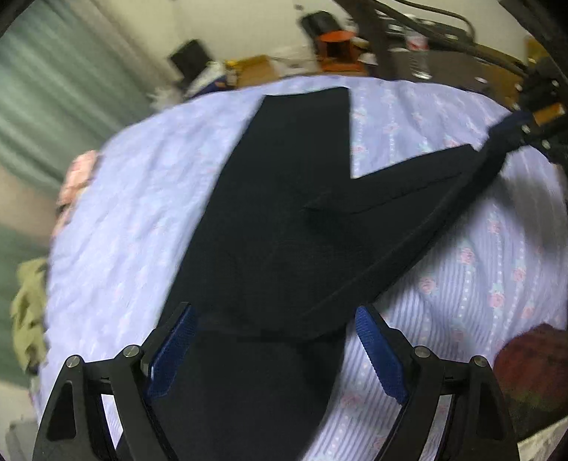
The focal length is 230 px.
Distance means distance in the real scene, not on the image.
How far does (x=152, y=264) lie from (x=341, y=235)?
0.936 feet

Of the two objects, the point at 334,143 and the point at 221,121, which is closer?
the point at 334,143

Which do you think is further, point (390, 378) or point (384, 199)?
point (384, 199)

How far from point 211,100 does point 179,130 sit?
0.406 ft

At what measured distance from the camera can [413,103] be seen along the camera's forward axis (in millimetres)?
310

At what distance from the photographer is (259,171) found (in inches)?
12.81

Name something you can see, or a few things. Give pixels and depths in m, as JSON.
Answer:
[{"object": "lilac floral bedspread", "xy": [129, 215], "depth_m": 0.410}]

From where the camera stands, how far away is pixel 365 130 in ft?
1.001

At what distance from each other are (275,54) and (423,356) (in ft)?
5.868

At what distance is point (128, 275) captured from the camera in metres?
0.330

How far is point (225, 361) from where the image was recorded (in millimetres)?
212

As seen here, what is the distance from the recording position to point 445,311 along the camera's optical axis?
17.1 cm

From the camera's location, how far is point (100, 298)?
335mm

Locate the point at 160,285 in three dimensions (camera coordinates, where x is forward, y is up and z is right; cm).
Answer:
(29.7, -7.9, -18.3)

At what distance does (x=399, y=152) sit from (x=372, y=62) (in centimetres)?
115.9

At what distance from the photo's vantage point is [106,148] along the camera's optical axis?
83.1cm

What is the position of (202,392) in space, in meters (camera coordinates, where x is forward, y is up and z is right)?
(0.200, -0.183, -0.091)

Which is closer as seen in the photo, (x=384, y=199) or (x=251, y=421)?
(x=251, y=421)
